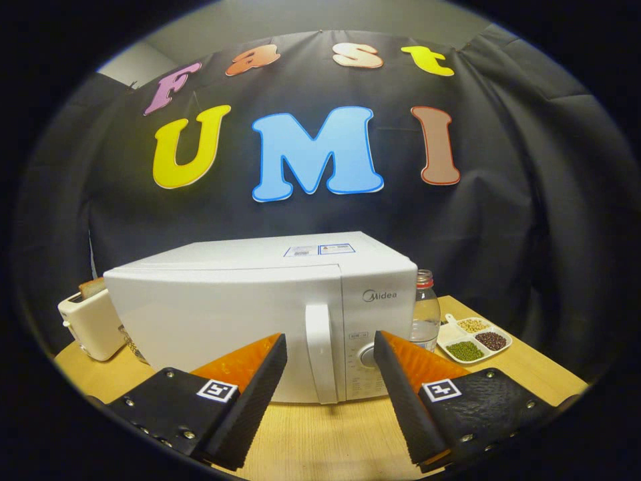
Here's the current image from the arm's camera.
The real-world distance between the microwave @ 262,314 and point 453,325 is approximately 16.1 inches.
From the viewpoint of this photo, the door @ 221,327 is 7.4 inches away.
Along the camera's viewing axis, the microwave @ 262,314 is 7.3 inches out.
